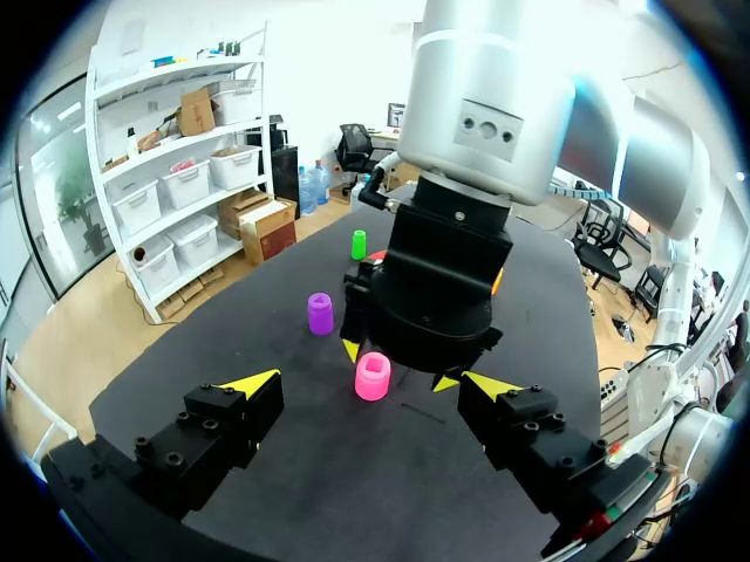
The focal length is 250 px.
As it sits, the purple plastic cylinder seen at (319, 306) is 5.5 cm tall.
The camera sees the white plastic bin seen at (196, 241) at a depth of 129.9 cm.
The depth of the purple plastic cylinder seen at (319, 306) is 31.8 cm.
